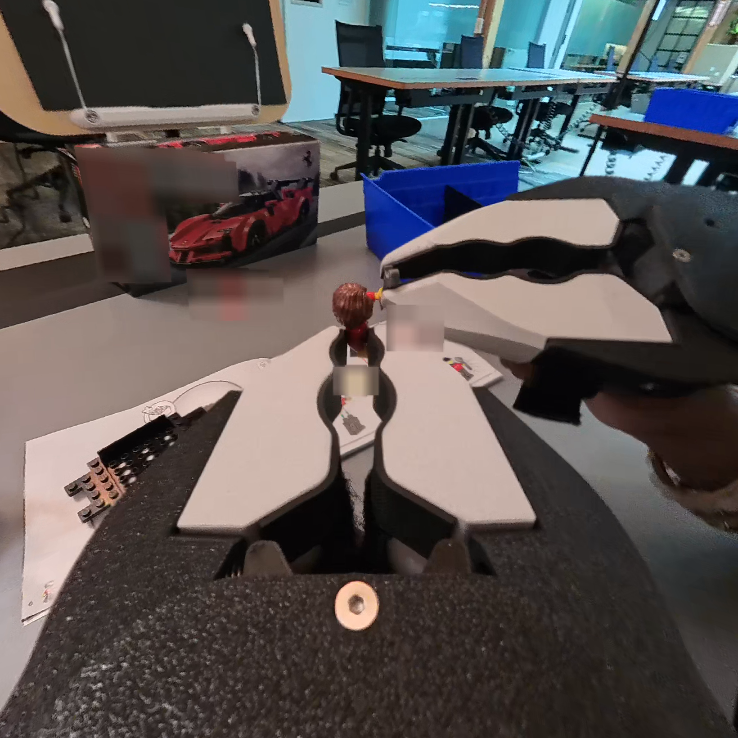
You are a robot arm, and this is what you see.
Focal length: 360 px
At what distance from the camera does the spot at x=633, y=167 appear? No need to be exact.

2.54 m

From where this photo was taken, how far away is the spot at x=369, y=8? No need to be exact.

4.53 m

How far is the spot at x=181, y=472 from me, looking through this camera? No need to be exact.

0.07 m

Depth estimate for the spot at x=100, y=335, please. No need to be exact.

0.35 m

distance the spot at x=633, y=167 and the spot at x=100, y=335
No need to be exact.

3.33 m

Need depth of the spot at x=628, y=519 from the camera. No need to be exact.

0.26 m

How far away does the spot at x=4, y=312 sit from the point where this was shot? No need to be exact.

0.36 m

